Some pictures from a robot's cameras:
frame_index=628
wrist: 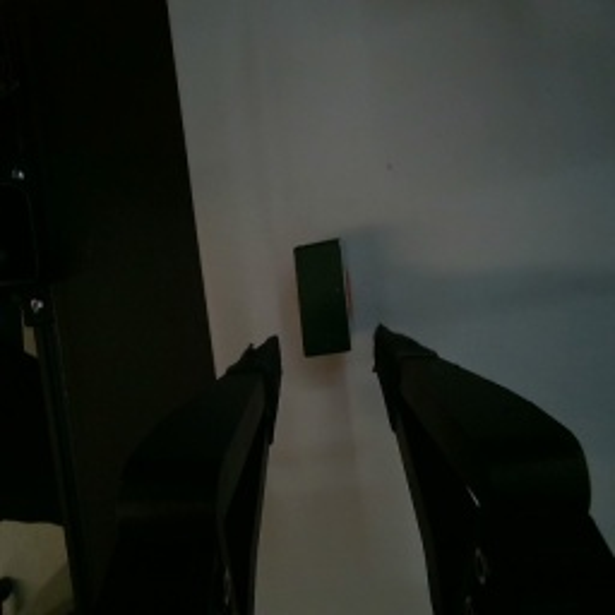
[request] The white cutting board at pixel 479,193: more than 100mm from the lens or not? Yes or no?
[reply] yes
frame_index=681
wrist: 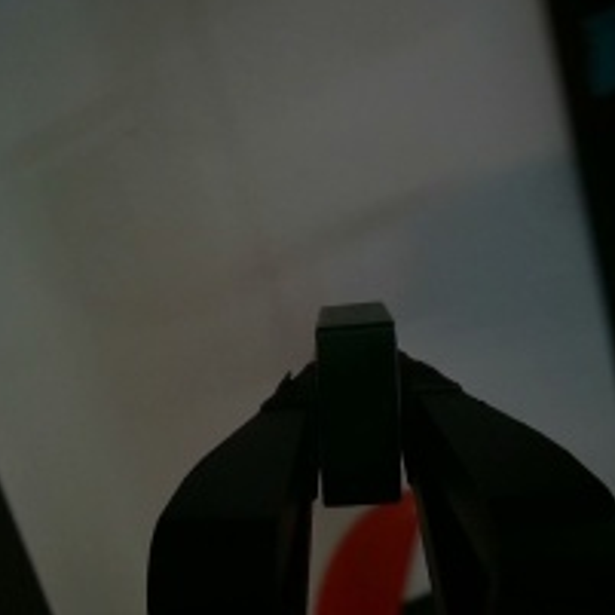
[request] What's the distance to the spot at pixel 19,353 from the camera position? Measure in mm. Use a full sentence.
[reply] The spot at pixel 19,353 lies at roughly 210mm from the camera.
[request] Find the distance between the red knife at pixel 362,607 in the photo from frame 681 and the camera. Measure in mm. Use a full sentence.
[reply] The depth of the red knife at pixel 362,607 in the photo from frame 681 is 215mm.
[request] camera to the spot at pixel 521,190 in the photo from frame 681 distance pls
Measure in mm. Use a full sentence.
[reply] Along the camera's viewing axis, the spot at pixel 521,190 in the photo from frame 681 is 192mm out.
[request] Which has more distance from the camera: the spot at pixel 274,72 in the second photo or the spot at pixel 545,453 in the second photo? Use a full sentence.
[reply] From the camera's viewpoint, the farther of the spot at pixel 545,453 in the second photo and the spot at pixel 274,72 in the second photo is the spot at pixel 274,72 in the second photo.
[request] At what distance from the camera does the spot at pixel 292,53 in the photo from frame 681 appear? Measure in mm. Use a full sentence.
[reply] The spot at pixel 292,53 in the photo from frame 681 is at a depth of 190mm.
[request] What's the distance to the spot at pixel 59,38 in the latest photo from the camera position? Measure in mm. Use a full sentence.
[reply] From where the picture was taken, the spot at pixel 59,38 in the latest photo is about 194mm away.
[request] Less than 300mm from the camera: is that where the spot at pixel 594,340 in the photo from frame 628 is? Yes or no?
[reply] yes
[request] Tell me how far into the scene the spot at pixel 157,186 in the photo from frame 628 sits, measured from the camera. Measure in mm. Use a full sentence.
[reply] The spot at pixel 157,186 in the photo from frame 628 lies at roughly 204mm from the camera.
